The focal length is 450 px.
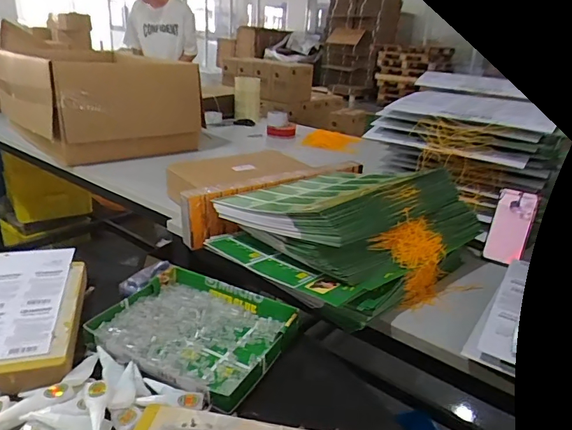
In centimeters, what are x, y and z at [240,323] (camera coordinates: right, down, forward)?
(-7.4, 17.5, 72.0)

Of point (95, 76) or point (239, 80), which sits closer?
point (95, 76)

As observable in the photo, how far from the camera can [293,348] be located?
67.6 cm

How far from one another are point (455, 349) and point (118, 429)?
0.477 m

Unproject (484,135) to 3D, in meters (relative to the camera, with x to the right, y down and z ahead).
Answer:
(0.428, -0.171, 0.960)

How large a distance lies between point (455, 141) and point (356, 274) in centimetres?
45.1

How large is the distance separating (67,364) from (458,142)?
0.848 m

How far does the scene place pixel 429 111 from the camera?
1.066m

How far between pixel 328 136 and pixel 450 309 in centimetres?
122.7

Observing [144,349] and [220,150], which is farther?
[220,150]

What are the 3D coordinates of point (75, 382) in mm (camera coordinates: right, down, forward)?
(-257, 204, 544)

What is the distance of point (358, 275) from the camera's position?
709 mm

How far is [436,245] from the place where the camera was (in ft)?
2.642

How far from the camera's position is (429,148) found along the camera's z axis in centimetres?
99.7

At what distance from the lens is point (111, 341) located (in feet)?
2.073

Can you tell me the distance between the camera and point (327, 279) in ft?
2.365

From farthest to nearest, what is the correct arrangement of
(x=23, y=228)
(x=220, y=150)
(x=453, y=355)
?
1. (x=23, y=228)
2. (x=220, y=150)
3. (x=453, y=355)

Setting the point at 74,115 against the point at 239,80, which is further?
the point at 239,80

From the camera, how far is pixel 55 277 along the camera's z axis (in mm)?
738

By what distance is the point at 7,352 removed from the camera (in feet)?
1.852

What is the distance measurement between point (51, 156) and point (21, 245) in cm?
120.1

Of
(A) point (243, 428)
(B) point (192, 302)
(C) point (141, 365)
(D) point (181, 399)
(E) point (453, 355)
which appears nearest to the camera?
(A) point (243, 428)

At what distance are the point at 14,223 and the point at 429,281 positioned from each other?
2.320 metres
